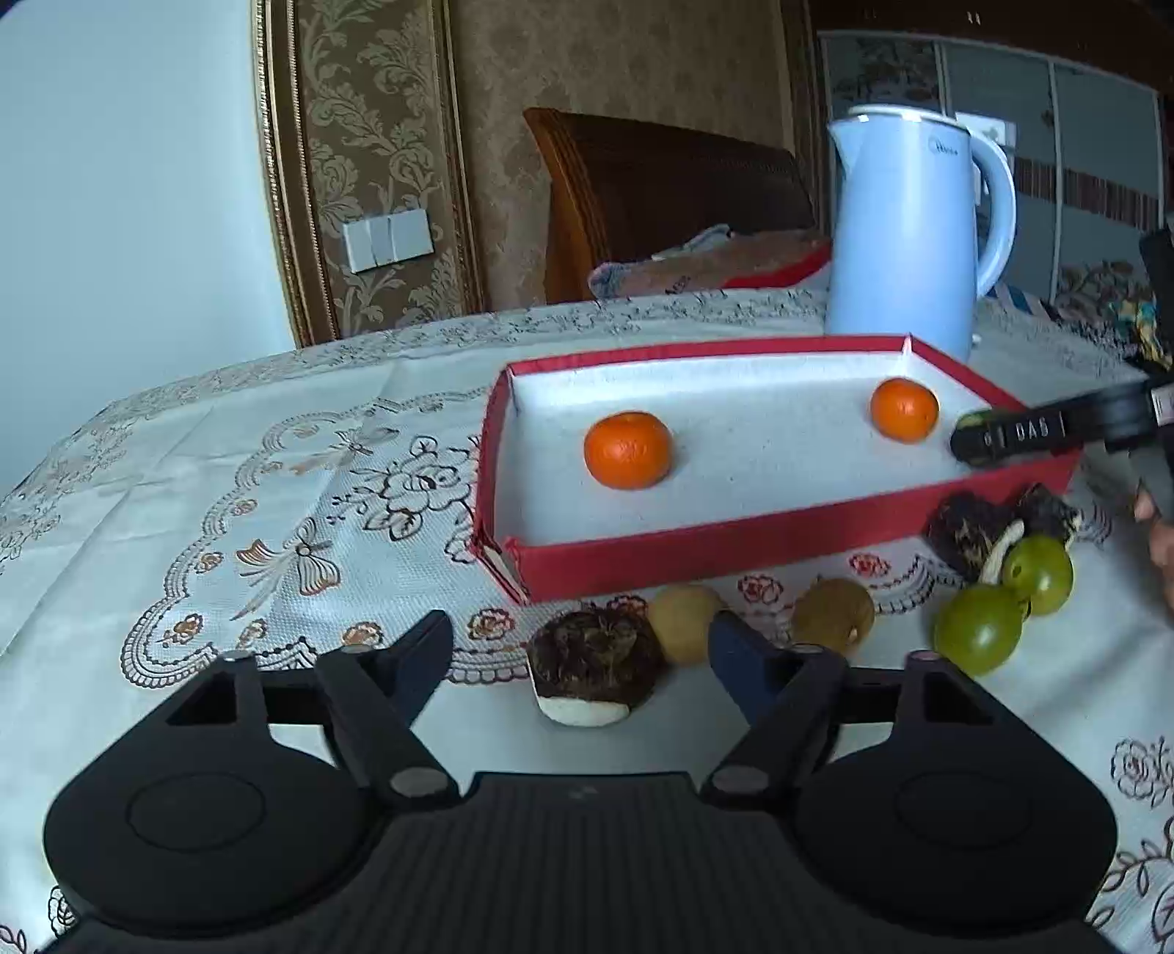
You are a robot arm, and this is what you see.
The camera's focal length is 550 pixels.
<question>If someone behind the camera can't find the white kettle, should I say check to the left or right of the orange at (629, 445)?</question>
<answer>right</answer>
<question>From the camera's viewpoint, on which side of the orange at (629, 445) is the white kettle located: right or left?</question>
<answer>right</answer>
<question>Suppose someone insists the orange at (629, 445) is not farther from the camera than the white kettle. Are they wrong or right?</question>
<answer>right</answer>
